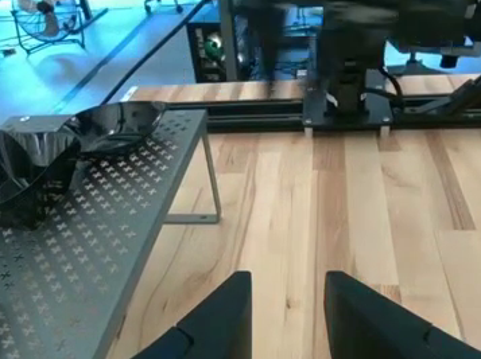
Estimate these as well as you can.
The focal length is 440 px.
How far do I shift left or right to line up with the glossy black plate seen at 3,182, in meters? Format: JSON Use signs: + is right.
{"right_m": -0.207}
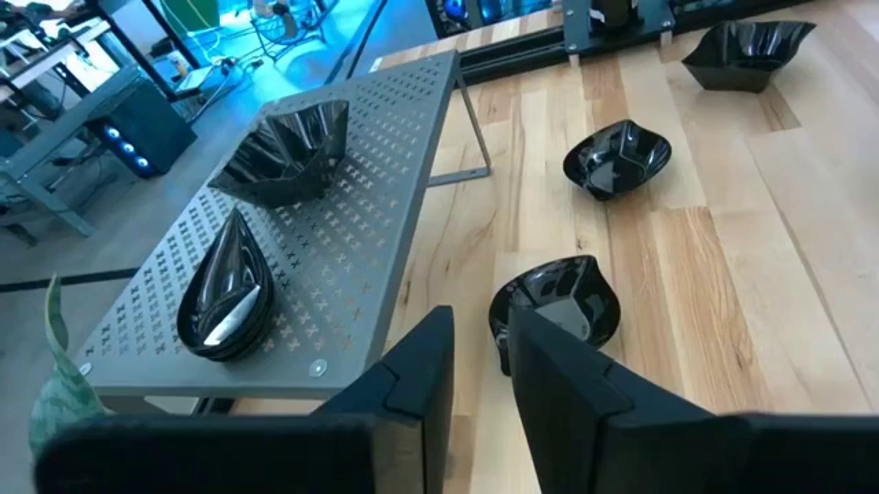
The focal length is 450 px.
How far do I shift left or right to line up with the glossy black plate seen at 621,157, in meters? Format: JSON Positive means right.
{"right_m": 0.149}
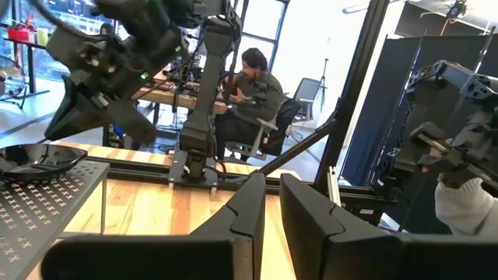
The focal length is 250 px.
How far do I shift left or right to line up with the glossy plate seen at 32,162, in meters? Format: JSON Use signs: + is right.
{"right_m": -0.281}
